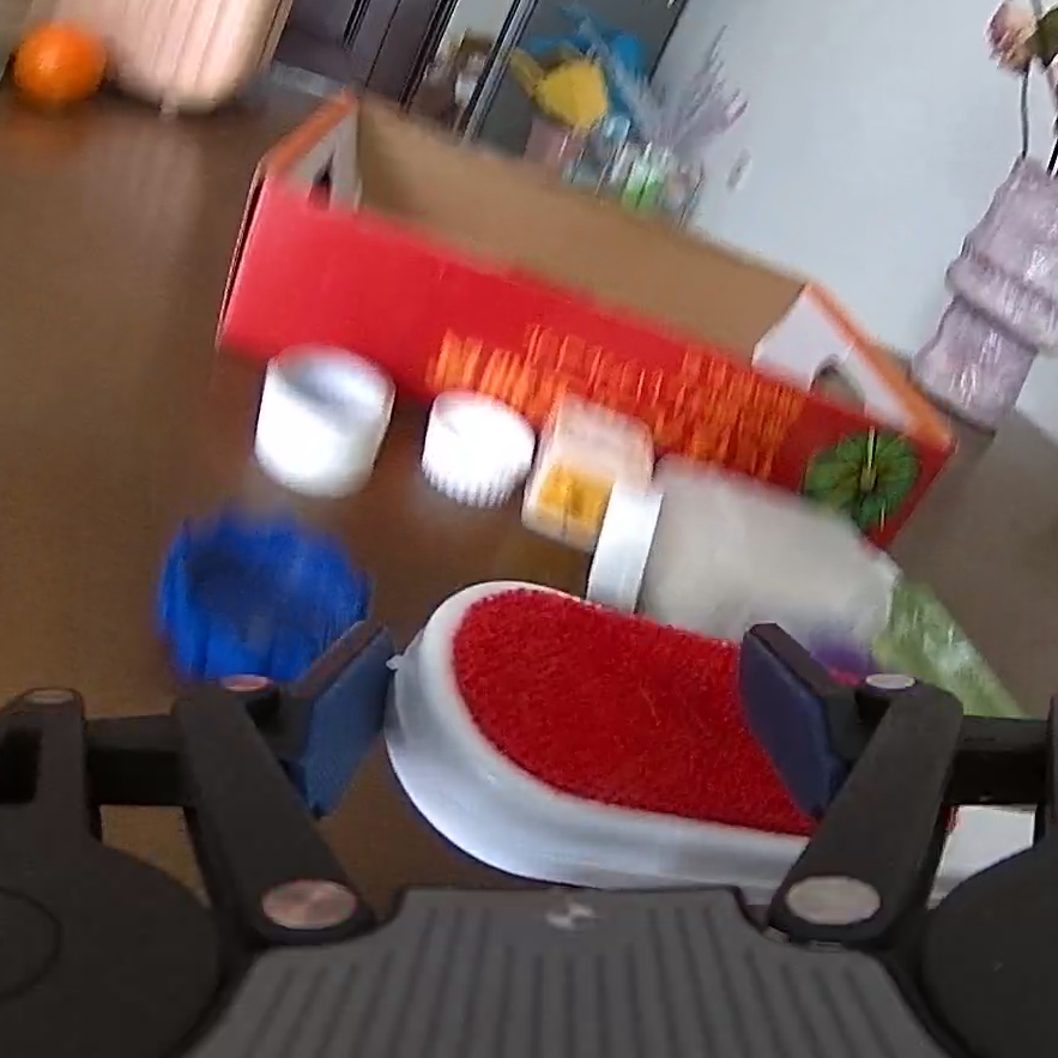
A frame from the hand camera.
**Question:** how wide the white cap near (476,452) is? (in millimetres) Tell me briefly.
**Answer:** I'd put it at 40 millimeters.

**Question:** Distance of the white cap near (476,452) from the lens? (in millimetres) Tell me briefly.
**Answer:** Roughly 322 millimeters from the viewpoint.

